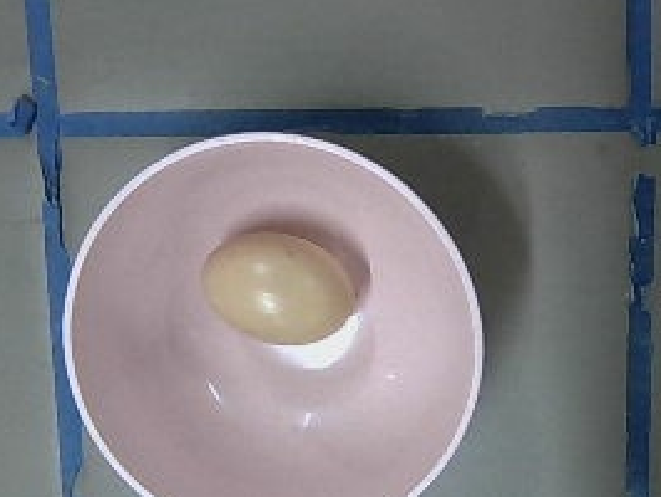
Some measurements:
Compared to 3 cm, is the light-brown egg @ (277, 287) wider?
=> Yes.
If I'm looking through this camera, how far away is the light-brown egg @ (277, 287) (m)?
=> 0.441 m.
